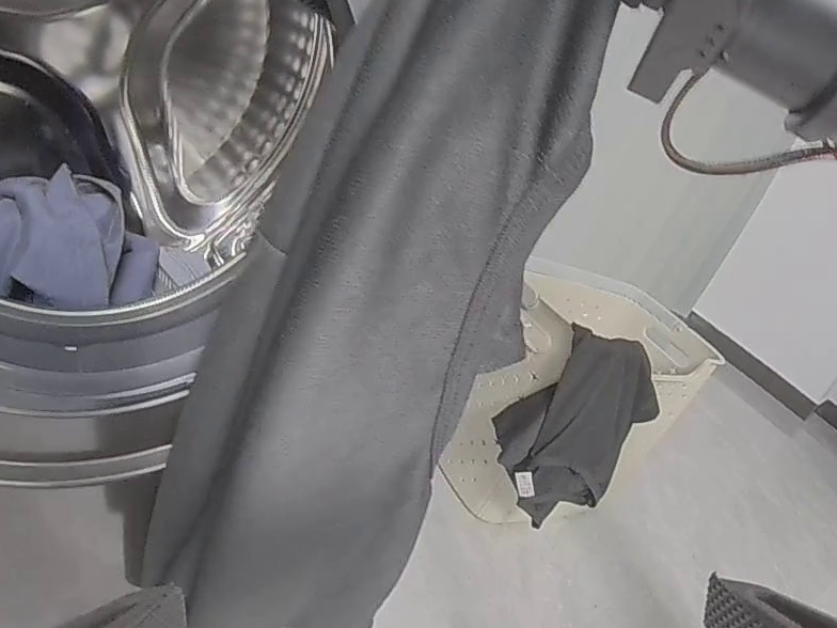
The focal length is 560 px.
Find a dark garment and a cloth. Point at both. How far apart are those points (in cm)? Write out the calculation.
Dark garment: pixel (558, 436), depth ≈ 66.3 cm
Cloth: pixel (46, 237), depth ≈ 34.4 cm
Offset across the image ≈ 47.4 cm
Depth offset = 66.3 - 34.4 = 31.9 cm
Distance = √(offset across the image² + depth offset²) = √(47.4² + 31.9²) = 57.1 cm
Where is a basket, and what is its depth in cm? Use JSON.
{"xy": [566, 294], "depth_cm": 94.4}
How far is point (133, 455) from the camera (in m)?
0.350
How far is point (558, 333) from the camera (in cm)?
68.3
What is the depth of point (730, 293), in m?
2.252
